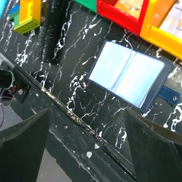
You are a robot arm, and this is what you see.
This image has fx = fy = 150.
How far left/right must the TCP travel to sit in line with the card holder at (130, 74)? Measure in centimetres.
right by 8.7
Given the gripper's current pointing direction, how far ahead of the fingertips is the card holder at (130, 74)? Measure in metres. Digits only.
0.143
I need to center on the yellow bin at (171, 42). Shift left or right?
right
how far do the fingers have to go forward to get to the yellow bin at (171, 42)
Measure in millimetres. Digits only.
135
